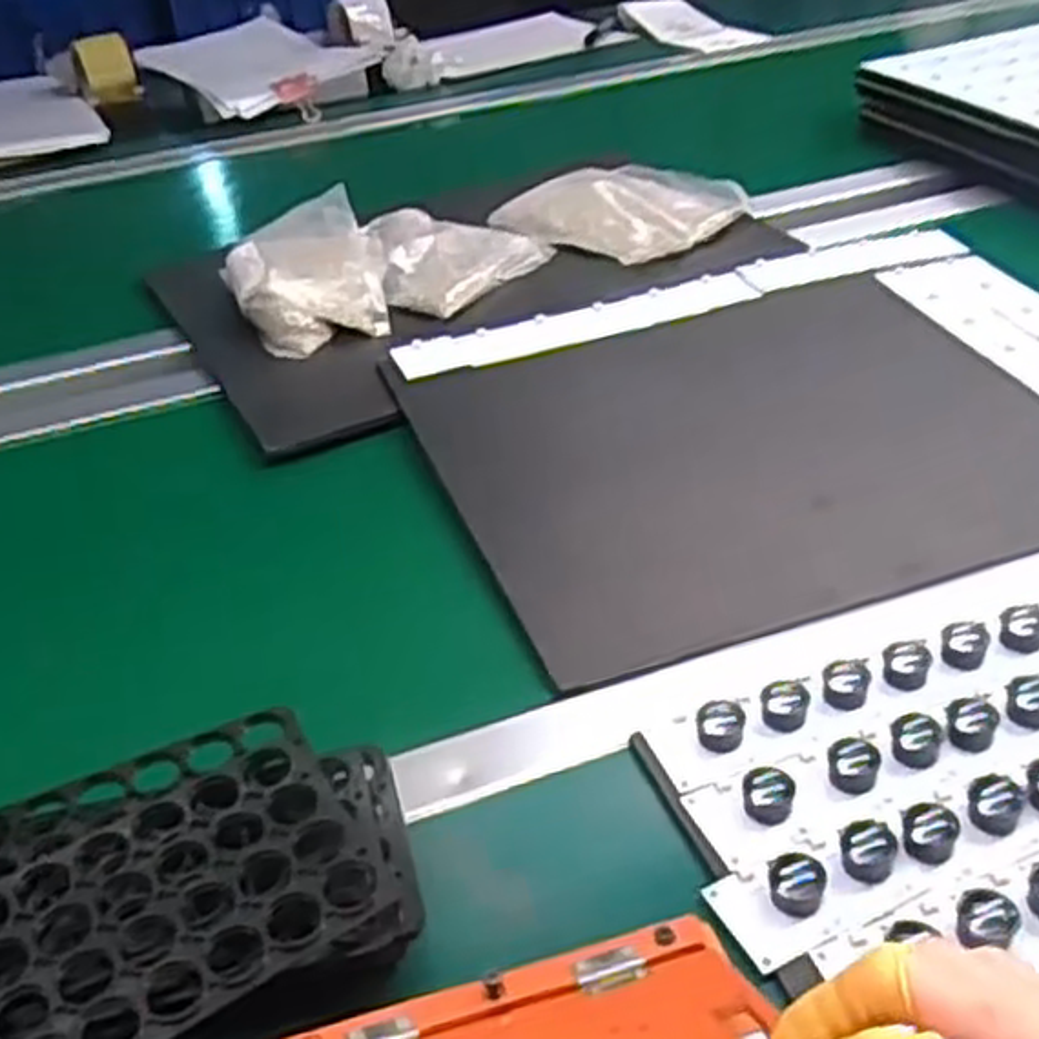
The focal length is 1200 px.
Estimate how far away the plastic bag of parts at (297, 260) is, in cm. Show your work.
Opposite edges: (306, 200), (380, 337)
True size ≈ 12.4 cm
Size in pixels = √((380 - 306)² + (337 - 200)²) = 156 px
Distance = focal length × true size / size in pixels = 1200 × 12.4 / 156 = 95.4 cm
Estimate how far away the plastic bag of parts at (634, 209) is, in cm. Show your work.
Opposite edges: (488, 224), (749, 202)
True size ≈ 22.8 cm
Size in pixels = √((749 - 488)² + (224 - 202)²) = 262 px
Distance = focal length × true size / size in pixels = 1200 × 22.8 / 262 = 104.4 cm
